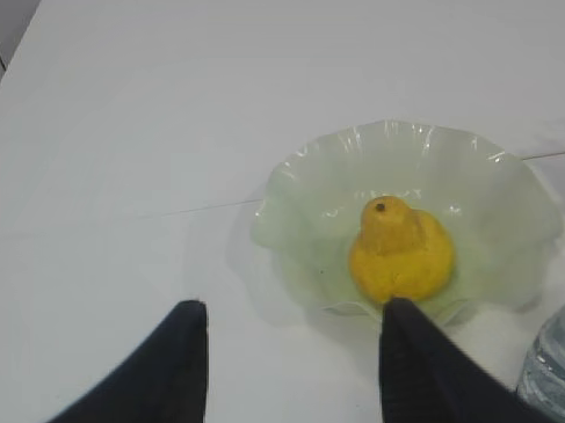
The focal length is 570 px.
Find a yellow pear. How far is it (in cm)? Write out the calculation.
Location: (400, 256)
Edge pixels: (355, 240), (452, 272)
Span in the image = sqrt((452 - 355)^2 + (272 - 240)^2) = 102 px
Real span: about 6.9 cm
Distance from the camera = focal length * real span / span in the image = 570 * 6.9 / 102 = 38.6 cm
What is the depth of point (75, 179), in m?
0.578
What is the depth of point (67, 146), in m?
0.623
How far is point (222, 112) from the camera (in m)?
0.643
